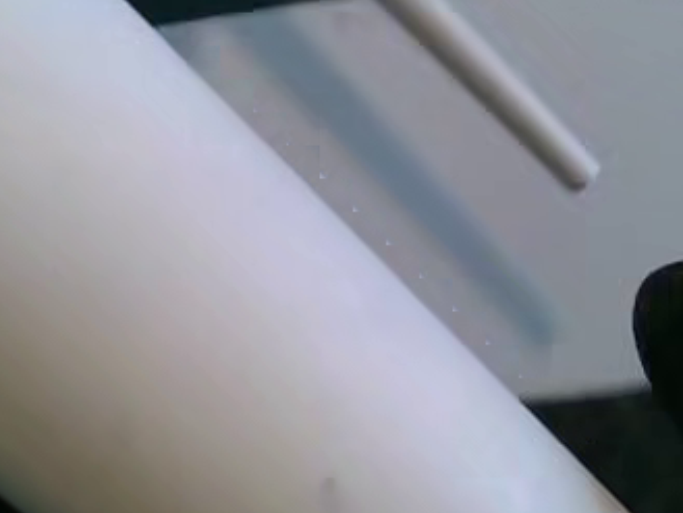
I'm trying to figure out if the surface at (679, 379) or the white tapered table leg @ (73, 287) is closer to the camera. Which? The closer one is the white tapered table leg @ (73, 287).
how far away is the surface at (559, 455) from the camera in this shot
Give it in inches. Around 2.8 in.
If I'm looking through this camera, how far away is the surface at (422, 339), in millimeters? 63 mm from the camera.
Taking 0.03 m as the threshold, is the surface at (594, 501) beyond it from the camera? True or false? True
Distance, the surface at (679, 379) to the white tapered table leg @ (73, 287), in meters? Best guess: 0.059 m.
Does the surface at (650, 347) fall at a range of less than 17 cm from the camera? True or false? True
